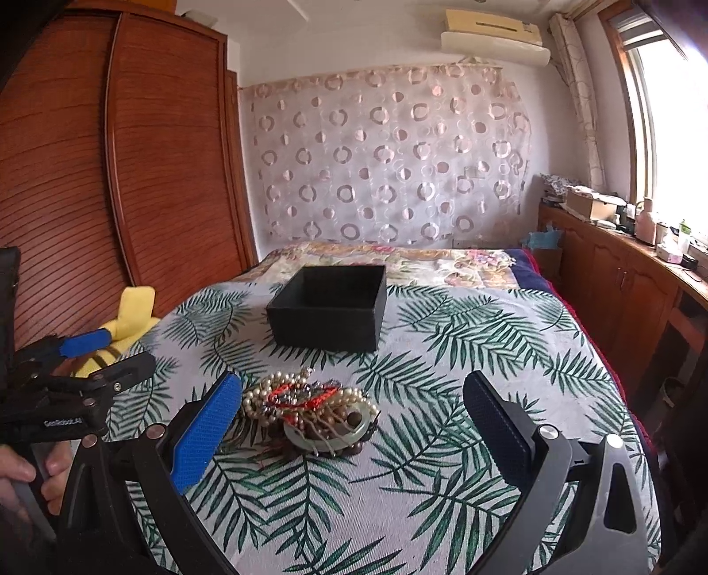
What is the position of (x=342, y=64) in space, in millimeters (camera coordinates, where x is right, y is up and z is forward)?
(-78, 1837, 1550)

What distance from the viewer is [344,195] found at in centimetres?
206.1

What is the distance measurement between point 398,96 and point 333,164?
2.500ft

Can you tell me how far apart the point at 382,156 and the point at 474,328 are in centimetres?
190.3

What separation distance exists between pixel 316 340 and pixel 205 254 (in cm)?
105.6

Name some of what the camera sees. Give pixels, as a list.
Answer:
- pale green bangle [325,431]

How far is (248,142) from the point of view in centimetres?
196.7

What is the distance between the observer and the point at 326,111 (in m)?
1.759

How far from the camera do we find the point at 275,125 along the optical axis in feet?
6.149

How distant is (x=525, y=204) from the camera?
1743mm

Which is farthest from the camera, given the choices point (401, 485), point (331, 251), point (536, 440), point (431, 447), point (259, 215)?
point (259, 215)

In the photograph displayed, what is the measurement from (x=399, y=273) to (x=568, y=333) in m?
0.962

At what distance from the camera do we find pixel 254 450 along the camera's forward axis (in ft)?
0.639

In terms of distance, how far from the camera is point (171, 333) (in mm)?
372

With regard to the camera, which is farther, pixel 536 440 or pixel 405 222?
pixel 405 222

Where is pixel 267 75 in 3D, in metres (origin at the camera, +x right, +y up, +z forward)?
(-0.723, 1.901, 1.664)

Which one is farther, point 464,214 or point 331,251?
point 464,214

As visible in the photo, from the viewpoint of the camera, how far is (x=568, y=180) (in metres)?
1.465
